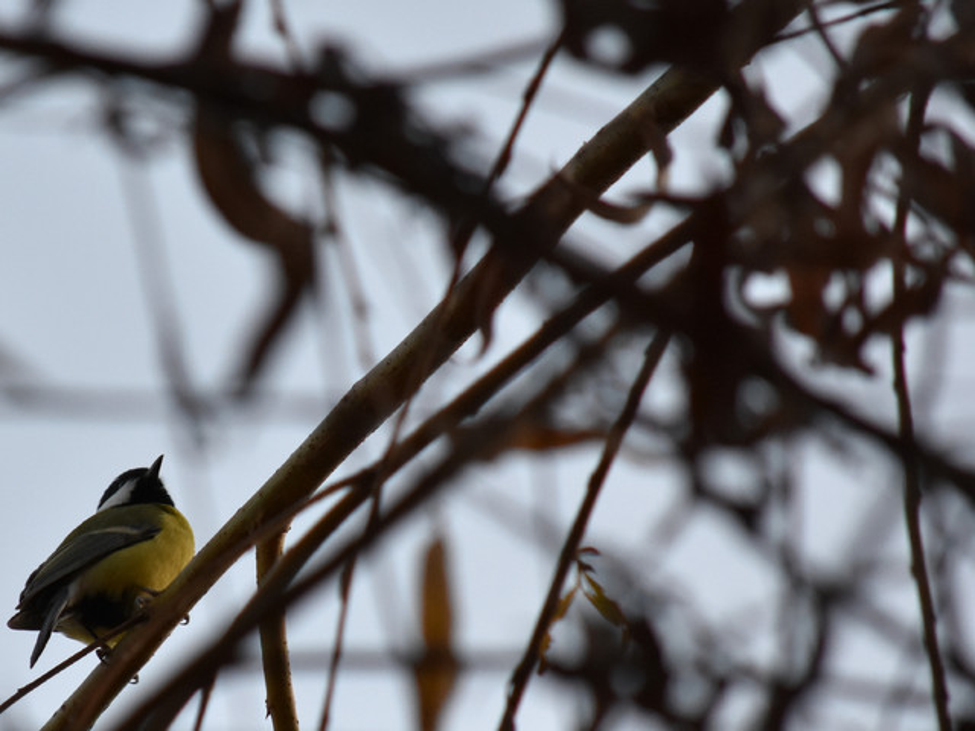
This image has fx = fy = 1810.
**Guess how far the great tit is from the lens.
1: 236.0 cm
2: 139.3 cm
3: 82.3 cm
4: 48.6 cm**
3

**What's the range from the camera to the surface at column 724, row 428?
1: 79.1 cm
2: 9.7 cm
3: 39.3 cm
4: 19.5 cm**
3

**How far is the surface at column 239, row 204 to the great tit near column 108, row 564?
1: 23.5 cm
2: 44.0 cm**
2

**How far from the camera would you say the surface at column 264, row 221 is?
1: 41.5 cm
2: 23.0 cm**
1

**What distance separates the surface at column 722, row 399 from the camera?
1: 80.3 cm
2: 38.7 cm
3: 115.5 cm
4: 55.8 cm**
2

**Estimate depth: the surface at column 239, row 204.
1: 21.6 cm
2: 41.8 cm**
2

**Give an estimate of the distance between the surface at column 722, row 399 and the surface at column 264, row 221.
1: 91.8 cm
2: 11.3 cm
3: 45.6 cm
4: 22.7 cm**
2

